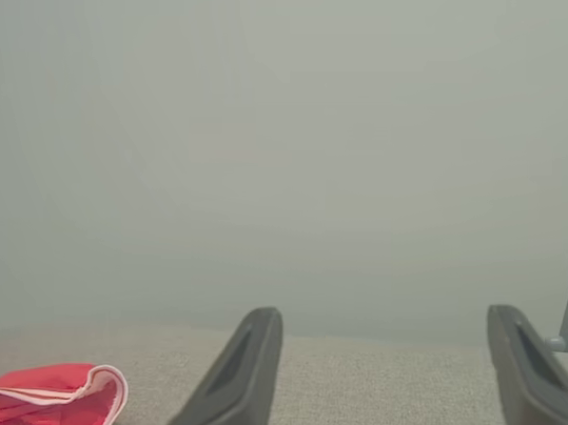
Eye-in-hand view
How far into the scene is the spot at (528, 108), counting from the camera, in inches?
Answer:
Around 24.5 in
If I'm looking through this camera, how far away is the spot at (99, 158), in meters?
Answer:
Around 0.704 m
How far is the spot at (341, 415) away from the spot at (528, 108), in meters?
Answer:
Around 0.474 m
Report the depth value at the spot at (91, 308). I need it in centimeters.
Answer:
Around 76.4 cm
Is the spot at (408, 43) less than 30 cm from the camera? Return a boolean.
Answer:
False
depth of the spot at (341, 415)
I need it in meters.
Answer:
Around 0.332 m
